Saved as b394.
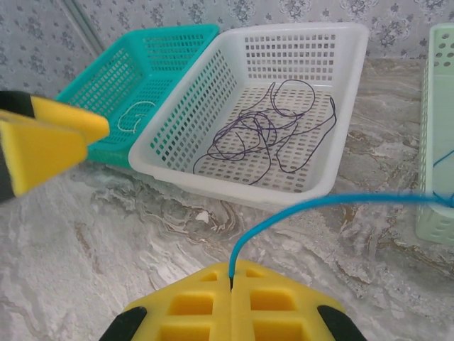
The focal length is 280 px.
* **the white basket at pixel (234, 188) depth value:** 29.2 centimetres
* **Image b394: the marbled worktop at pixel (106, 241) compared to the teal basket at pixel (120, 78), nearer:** The marbled worktop
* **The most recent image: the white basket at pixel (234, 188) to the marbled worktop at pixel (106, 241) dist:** 25.0 centimetres
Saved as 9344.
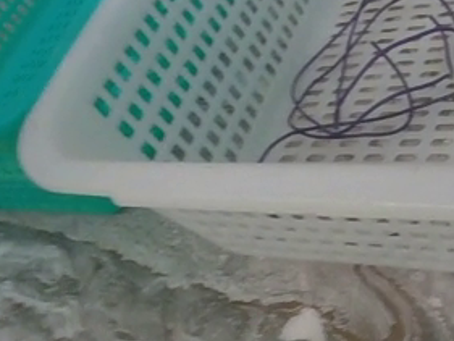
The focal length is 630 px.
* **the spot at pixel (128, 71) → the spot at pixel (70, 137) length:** 4.8 centimetres
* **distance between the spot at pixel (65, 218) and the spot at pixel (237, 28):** 15.1 centimetres
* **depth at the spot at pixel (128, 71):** 29.0 centimetres
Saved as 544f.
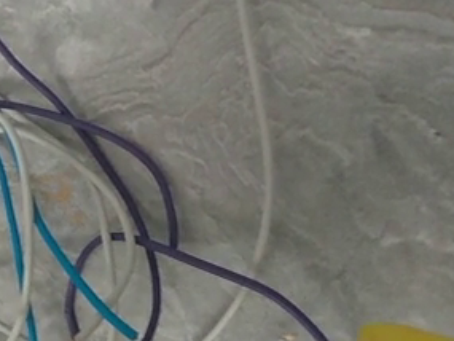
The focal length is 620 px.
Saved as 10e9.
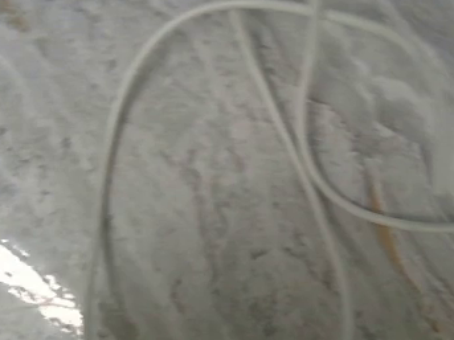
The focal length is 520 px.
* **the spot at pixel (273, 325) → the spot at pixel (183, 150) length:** 3.9 centimetres
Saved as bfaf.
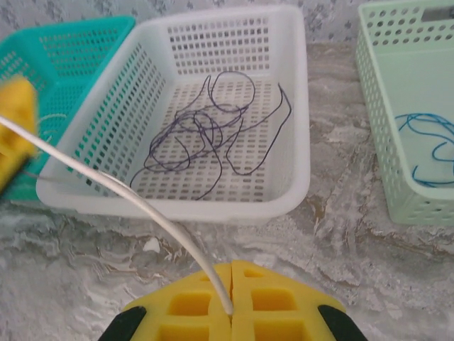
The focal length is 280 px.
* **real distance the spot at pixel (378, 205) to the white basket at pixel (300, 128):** 14.0 centimetres
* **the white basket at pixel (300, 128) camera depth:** 25.6 centimetres
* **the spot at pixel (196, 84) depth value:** 48.9 centimetres
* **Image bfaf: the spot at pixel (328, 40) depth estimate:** 53.2 centimetres
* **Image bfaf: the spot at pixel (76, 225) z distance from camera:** 36.3 centimetres
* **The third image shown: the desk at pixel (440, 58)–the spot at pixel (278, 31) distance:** 3.2 centimetres
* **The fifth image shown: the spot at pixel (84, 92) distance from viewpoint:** 35.8 centimetres
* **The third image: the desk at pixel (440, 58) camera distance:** 12.2 centimetres
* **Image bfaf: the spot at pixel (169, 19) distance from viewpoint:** 44.2 centimetres
